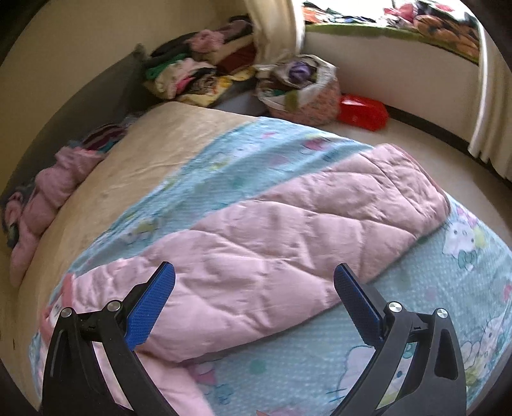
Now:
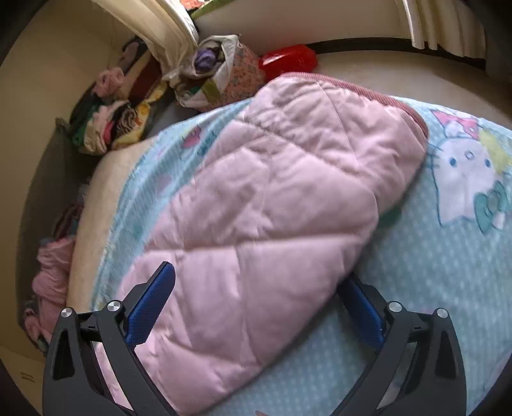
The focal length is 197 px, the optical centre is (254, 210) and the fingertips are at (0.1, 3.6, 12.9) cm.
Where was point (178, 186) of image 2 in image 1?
[300, 170]
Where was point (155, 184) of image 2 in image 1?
[269, 157]
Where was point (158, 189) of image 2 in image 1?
[272, 162]
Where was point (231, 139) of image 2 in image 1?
[362, 165]
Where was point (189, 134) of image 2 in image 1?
[312, 139]
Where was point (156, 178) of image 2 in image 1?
[273, 153]
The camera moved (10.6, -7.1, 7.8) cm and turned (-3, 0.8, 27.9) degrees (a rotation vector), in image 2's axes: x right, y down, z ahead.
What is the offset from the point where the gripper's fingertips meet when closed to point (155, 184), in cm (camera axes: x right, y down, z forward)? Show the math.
Match in image 1: (269, 157)
Lens distortion: too large to triangulate
Estimated depth ≈ 23.4 cm
Right of the camera ≈ -13.1 cm
Down from the camera ≈ -3.3 cm
From the fingertips = (right, down, depth) - fingertips = (-13.1, -3.3, 23.4) - (0.1, 3.6, 12.9) = (-13.2, -6.9, 10.5) cm
Would the fingertips close on that exact spot? no
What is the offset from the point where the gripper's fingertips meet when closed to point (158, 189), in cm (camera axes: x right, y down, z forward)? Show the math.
Match in image 1: (272, 162)
Lens distortion: too large to triangulate
Estimated depth ≈ 22.6 cm
Right of the camera ≈ -12.2 cm
Down from the camera ≈ -2.6 cm
From the fingertips = (right, down, depth) - fingertips = (-12.2, -2.6, 22.6) - (0.1, 3.6, 12.9) = (-12.3, -6.2, 9.7) cm
Would the fingertips close on that exact spot? no
